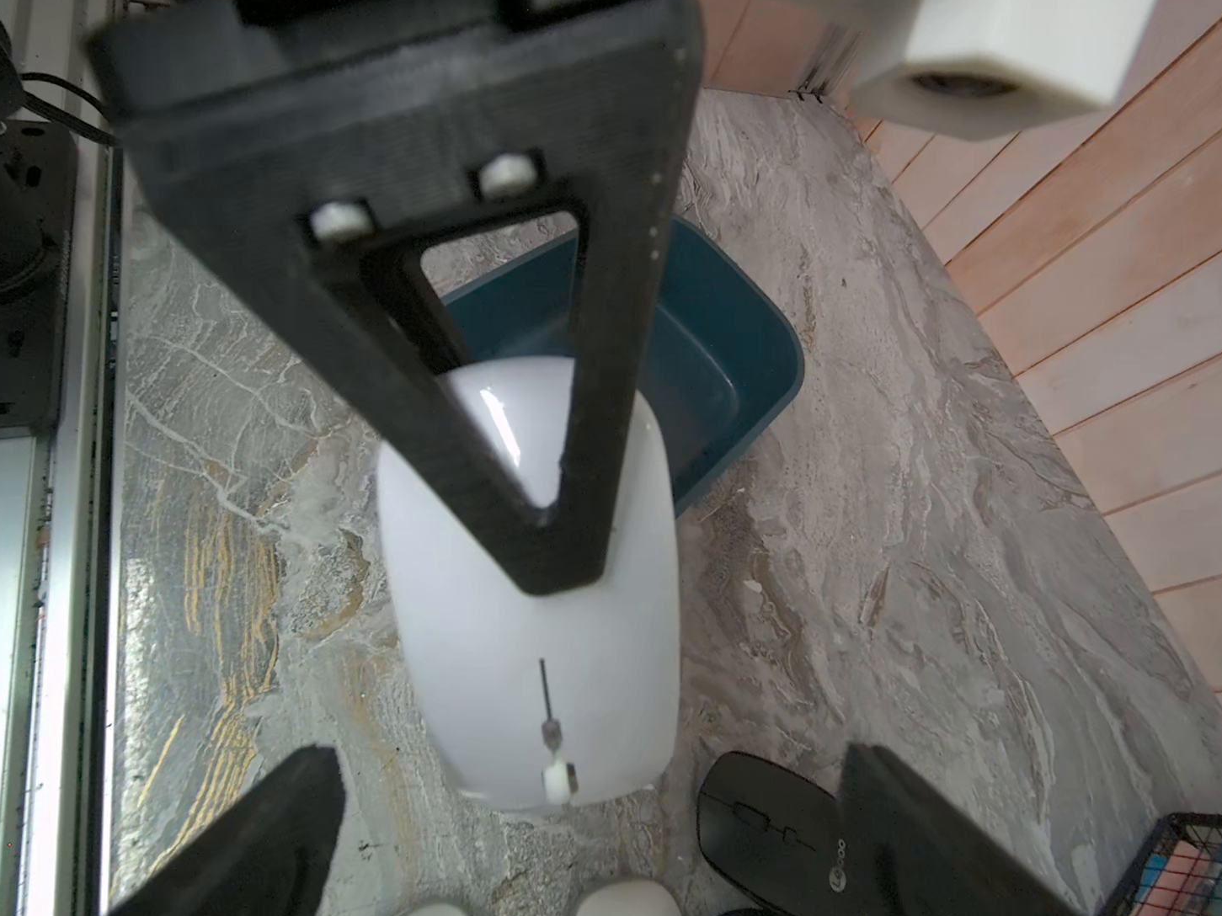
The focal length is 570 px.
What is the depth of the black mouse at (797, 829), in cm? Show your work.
Real size ≈ 5.9 cm
Endpoints: (750, 896), (825, 791)
Apparent size = sqrt((825 - 750)^2 + (896 - 791)^2) = 129 px
Distance from the camera = focal length * real size / apparent size = 570 * 5.9 / 129 = 26.1 cm
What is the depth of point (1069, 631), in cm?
42.4
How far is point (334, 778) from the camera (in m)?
0.094
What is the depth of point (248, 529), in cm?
28.7
